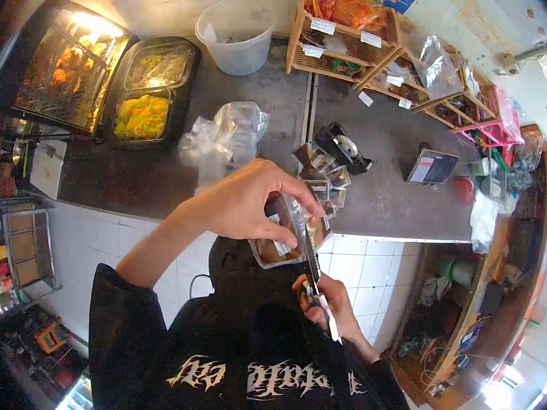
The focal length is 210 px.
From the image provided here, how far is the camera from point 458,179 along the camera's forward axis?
77.9cm

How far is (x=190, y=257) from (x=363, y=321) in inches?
64.33

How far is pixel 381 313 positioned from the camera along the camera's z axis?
164.4 cm

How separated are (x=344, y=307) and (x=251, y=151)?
1.739ft

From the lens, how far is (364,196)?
2.417ft

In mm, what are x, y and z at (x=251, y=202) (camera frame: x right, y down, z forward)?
(-22, -2, 202)

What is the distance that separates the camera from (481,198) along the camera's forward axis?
0.751 m

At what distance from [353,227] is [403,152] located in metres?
0.402

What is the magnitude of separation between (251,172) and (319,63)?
73.6 centimetres

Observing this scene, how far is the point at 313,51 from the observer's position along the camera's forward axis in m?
0.498

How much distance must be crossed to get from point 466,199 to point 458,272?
96.1 cm

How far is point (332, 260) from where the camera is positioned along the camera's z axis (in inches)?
62.25

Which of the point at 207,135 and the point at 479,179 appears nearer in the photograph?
the point at 207,135

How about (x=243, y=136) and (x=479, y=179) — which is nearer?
(x=243, y=136)

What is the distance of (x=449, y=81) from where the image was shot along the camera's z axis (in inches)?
14.72

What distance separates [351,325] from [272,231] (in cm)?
20.7

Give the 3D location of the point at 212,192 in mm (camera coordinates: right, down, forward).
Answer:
(-59, -12, 198)

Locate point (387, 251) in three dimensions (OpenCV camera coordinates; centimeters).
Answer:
(99.8, 41.4, 163.1)

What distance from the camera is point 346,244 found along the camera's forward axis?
5.188ft

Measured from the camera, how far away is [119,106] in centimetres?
59.5
